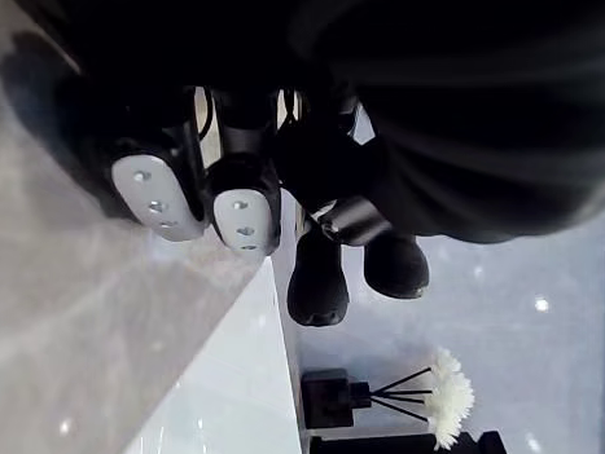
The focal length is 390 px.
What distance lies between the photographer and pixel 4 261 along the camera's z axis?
8.1 centimetres

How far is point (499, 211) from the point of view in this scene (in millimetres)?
61

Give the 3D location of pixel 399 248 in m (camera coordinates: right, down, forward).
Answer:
(0.027, 0.007, 0.110)

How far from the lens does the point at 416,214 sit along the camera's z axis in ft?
0.24

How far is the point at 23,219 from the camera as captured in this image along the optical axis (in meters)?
0.08

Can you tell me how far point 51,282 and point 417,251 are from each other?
98mm

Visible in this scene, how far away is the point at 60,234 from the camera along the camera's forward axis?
0.313ft

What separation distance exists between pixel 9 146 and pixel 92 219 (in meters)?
0.03

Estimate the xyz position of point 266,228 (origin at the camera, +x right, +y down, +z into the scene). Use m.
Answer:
(-0.011, 0.001, 0.113)

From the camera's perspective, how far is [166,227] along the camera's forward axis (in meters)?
0.12

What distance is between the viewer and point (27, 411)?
95 millimetres

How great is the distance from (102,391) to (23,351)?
0.05 metres

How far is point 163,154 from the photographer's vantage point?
93 mm

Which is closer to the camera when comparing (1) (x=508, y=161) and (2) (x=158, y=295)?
(1) (x=508, y=161)

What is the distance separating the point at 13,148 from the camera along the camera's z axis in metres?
0.08

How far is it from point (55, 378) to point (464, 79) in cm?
11.9

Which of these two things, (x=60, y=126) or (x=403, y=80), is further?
(x=60, y=126)

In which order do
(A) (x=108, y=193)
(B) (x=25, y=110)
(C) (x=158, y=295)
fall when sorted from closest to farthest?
(B) (x=25, y=110) < (A) (x=108, y=193) < (C) (x=158, y=295)

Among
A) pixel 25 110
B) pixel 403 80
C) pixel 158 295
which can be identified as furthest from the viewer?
pixel 158 295

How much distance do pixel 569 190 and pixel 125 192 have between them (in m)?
0.10

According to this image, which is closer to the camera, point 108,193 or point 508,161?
point 508,161

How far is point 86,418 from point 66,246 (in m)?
0.07

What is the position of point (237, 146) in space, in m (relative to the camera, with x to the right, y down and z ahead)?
(-0.017, -0.020, 0.102)
